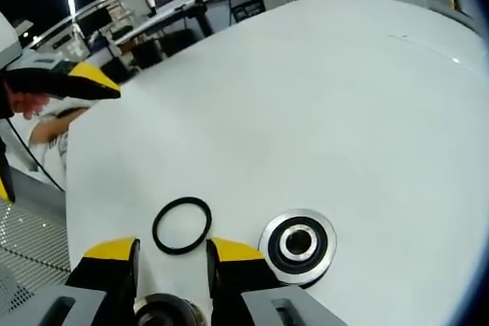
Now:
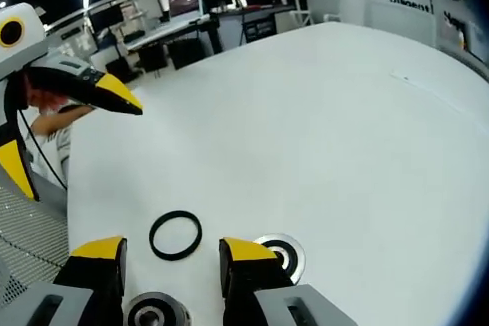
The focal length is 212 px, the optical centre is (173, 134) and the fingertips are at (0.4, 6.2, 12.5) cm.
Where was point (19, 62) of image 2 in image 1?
out of view
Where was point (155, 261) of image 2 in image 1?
[160, 256]
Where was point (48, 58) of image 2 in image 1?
[23, 59]
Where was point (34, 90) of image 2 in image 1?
[15, 95]
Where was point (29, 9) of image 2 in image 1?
out of view
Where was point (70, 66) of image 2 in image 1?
[44, 62]
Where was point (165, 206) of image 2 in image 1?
[168, 195]
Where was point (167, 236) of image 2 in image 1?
[172, 227]
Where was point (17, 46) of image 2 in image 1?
out of view
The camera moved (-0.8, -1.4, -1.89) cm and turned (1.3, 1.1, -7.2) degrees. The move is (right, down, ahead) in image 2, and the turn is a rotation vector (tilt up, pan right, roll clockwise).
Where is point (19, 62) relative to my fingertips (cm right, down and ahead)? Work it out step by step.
In image 1: out of view, so can't triangulate
Estimated depth ≈ 16.0 cm
Right of the camera ≈ -15.2 cm
Down from the camera ≈ -7.1 cm
Offset = (right, down, depth) − fingertips = (-15.2, -7.1, 16.0) − (0.4, 6.2, 12.5) = (-15.6, -13.3, 3.5) cm
Between the fingers? no
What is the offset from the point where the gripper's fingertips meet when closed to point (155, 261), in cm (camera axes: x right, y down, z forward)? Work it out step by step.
In image 1: (160, 256)
Lens distortion: large, but it has little effect on this depth
Corrected for the turn = (160, 256) rotated by (-1.3, -1.1, 7.2) degrees = (140, 260)
Disparity in x = 140 − 155 = -15 px
Pixels from centre = 140 − 173 = -33 px
Depth = (focal length × move right − pixels from centre × move ahead) ÷ disparity = (212 × (-0.8) − (-33) × (-1.89)) ÷ (-15) = (-169.6 − 62.37) ÷ (-15) = -231.97 ÷ (-15) = 15.5 cm
Right of the camera ≈ -1.5 cm
Down from the camera ≈ 10.7 cm
Offset = (right, down, depth) − fingertips = (-1.5, 10.7, 15.5) − (0.4, 6.2, 12.5) = (-1.9, 4.5, 3.0) cm
Between the fingers? no
